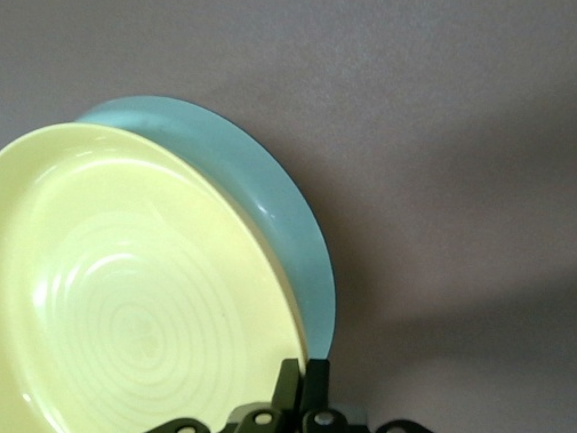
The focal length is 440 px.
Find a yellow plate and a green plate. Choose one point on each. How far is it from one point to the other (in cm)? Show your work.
Yellow plate: pixel (129, 317), depth ≈ 19.5 cm
Green plate: pixel (270, 203), depth ≈ 18.2 cm
Gap across the image ≈ 8.1 cm
Depth gap = 19.5 − 18.2 = 1.3 cm
Distance = √(gap across the image² + depth gap²) = √(8.1² + 1.3²) = 8.2 cm
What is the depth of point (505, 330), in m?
0.176
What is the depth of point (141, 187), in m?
0.176
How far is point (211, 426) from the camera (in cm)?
19.0
